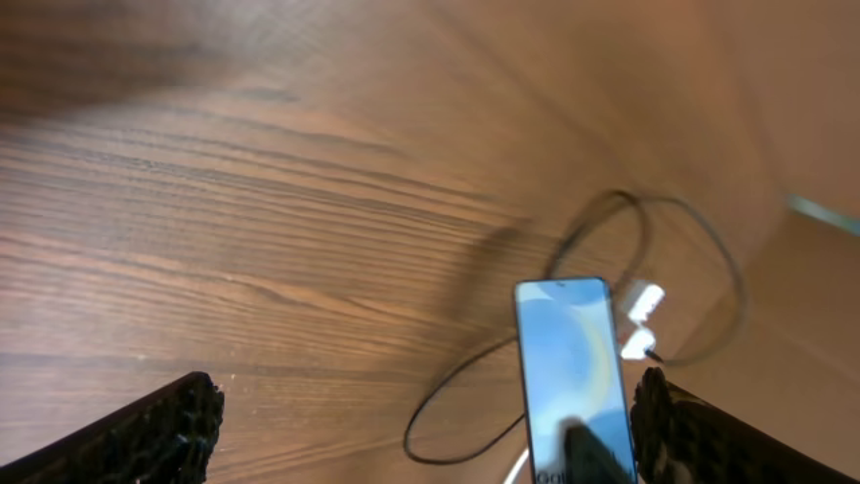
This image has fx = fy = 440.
1. In the image from the wrist camera, what shift lines the gripper up on the phone seen at (581,442)?
1) 11cm right and 20cm down
2) 11cm left and 20cm down
3) 11cm left and 20cm up
4) 11cm right and 20cm up
1
2. how far till the fingertips are even with the phone seen at (581,442)
1) 10cm
2) 15cm
2
